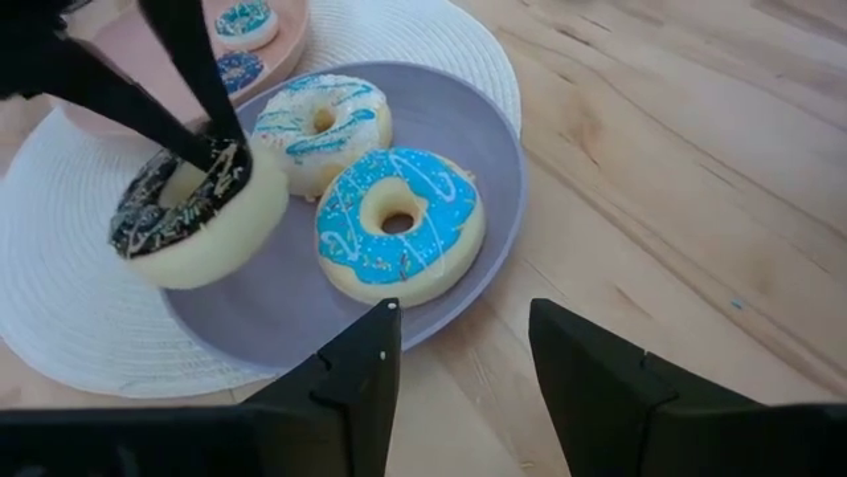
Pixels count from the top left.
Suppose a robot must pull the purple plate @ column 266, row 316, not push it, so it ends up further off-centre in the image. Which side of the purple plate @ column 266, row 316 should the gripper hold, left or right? Left
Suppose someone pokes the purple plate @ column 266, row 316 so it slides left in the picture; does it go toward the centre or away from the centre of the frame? Away from the centre
